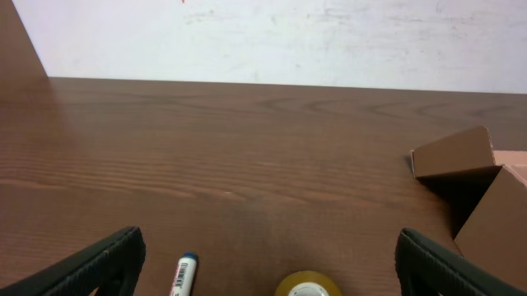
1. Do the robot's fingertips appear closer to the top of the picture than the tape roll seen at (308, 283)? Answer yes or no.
yes
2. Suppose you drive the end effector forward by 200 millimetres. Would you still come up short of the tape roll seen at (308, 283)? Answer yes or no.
no
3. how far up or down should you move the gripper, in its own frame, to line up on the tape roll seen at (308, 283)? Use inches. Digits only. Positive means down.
4.7
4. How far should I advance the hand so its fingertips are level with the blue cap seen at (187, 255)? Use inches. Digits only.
4.0
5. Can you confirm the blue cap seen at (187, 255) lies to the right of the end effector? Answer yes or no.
no
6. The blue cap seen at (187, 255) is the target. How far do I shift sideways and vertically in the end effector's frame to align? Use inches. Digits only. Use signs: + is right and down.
-2.7, 4.7
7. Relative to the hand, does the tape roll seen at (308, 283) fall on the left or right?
right
